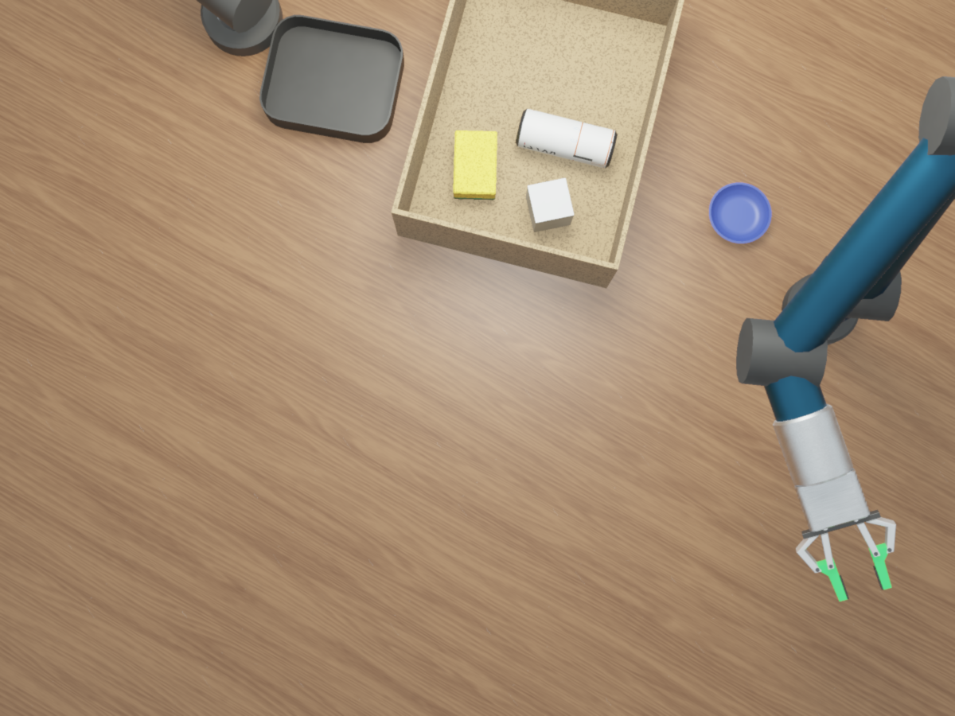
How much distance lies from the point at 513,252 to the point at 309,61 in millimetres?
417

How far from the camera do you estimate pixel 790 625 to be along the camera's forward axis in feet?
4.720

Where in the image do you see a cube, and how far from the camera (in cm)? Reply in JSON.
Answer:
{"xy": [549, 205], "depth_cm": 145.9}

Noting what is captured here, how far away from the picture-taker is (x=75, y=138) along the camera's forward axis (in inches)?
60.13

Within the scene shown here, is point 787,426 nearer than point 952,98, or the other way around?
point 952,98

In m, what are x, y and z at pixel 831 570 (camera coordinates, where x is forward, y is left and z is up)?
(1.209, -0.396, -0.238)

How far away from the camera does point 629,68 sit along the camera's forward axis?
1541mm

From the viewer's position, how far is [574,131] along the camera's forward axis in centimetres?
147.3

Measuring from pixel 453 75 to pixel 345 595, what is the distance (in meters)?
0.740

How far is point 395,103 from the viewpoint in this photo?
152.9cm

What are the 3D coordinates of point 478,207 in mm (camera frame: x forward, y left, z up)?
(1512, -2, 211)

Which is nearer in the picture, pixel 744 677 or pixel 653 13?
pixel 744 677

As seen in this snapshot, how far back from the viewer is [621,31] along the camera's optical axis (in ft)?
5.079

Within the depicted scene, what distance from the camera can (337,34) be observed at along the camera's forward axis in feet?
5.073

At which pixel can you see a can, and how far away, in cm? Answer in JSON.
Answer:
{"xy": [566, 138], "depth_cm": 147.3}

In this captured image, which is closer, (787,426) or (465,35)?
(787,426)

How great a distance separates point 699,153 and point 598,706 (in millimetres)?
770

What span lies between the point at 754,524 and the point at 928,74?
69.1 cm

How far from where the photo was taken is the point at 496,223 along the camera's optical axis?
4.951 feet
